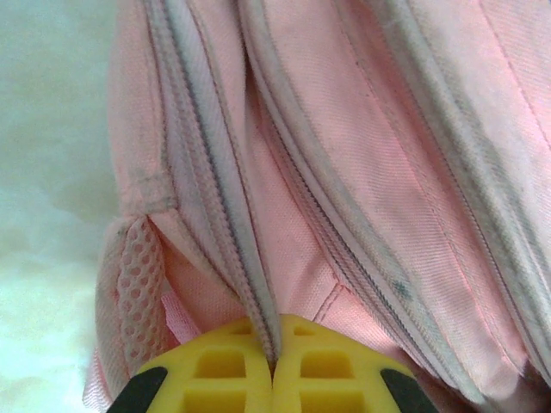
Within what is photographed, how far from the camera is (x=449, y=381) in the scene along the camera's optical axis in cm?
10.8

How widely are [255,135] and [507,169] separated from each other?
71mm

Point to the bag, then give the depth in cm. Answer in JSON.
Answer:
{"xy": [387, 172], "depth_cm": 9.7}

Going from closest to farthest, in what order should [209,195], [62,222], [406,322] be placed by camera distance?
[209,195], [406,322], [62,222]

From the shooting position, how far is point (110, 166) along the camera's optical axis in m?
0.124

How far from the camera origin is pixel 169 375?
62 mm

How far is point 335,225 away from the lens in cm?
9.7

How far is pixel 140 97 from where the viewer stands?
0.082 m

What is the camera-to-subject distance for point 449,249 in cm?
10.3

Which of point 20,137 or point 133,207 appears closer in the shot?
point 133,207

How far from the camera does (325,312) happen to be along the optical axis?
10.9 centimetres

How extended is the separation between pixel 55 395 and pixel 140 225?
8.7cm

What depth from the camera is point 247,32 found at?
0.088m

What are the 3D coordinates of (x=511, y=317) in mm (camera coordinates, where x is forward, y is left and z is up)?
(107, -77, -35)

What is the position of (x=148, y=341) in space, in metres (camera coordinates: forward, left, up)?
(0.091, 0.033, -0.036)

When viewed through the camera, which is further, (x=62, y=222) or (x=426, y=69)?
(x=62, y=222)

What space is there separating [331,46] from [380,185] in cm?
4.1

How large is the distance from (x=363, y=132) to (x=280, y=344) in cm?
6.1
